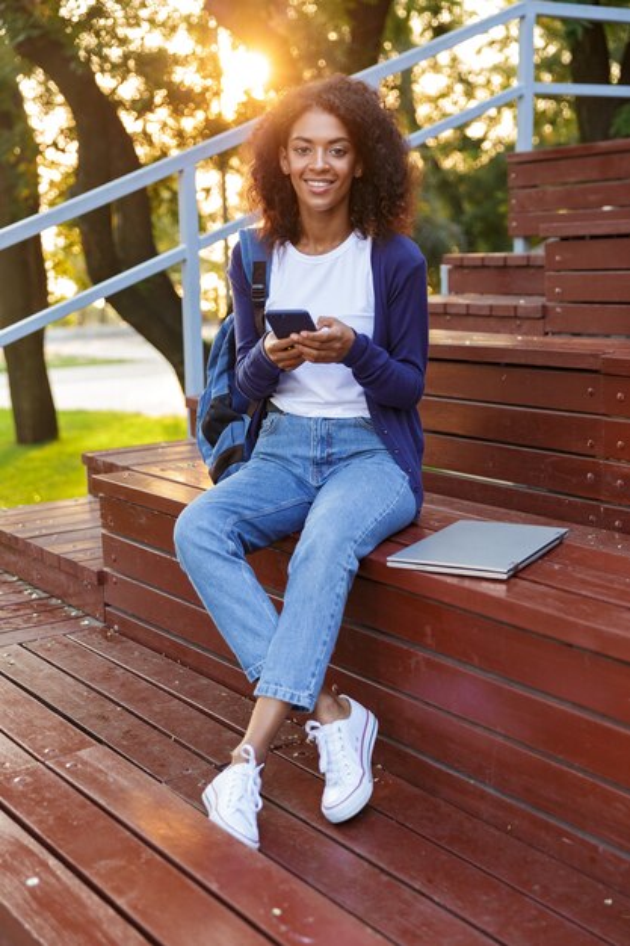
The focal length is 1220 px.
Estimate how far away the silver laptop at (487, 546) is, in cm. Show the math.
Endpoints: (387, 564), (567, 530)
Actual span ~ 37.3 cm
Span in pixels = sqrt((567 - 387)**2 + (564 - 530)**2) = 183 px
Depth = focal length * actual span / span in pixels = 1220 * 37.3 / 183 = 248.7 cm
